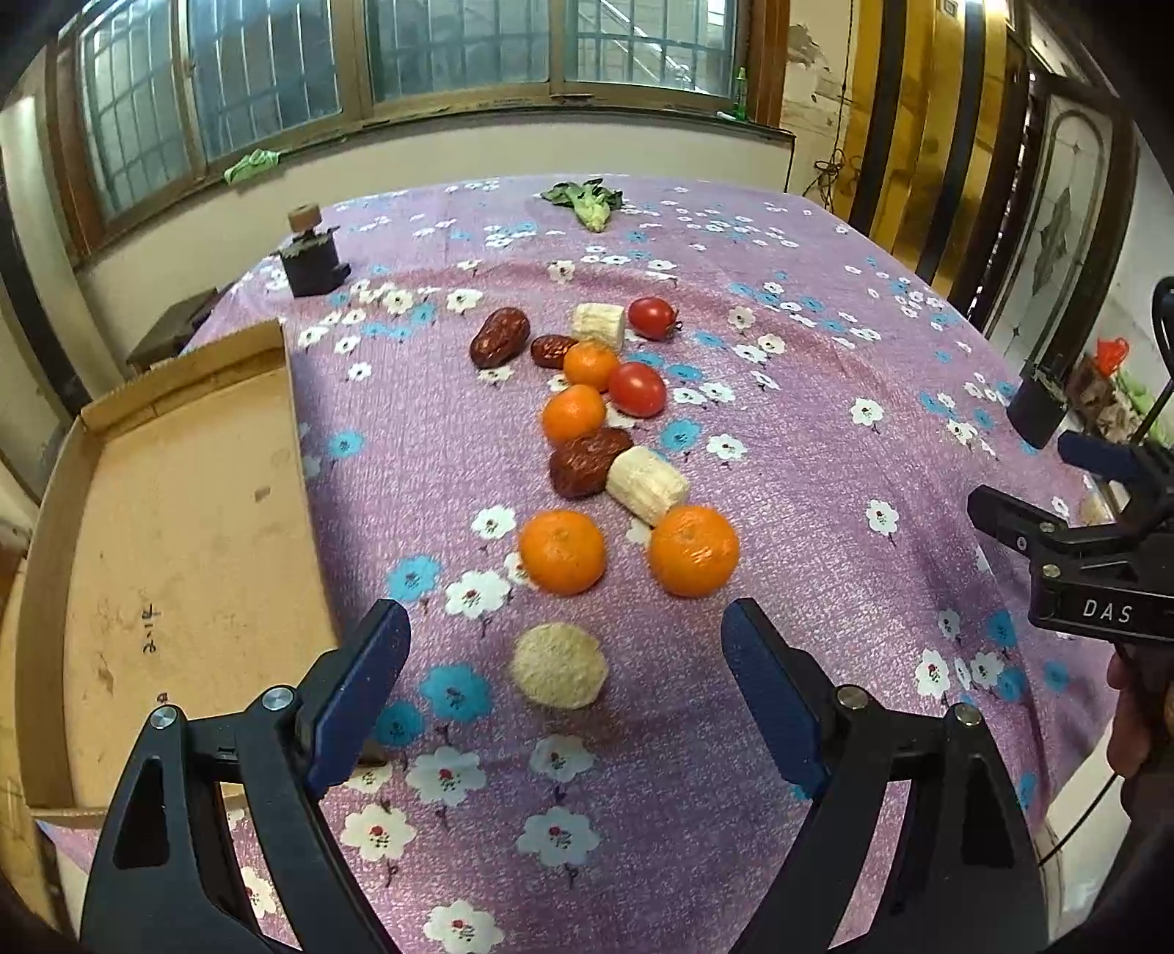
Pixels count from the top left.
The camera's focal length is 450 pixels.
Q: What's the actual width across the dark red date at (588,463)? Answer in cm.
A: Looks like 2.6 cm.
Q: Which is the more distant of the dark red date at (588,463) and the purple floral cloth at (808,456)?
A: The purple floral cloth is more distant.
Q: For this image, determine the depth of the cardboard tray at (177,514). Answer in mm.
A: Depth: 189 mm.
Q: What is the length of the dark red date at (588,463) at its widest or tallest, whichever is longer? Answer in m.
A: It measures roughly 0.038 m.
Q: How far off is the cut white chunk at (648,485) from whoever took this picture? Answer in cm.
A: Estimated at 18.8 cm.
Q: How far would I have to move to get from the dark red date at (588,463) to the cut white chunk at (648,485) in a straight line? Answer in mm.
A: It's about 28 mm.
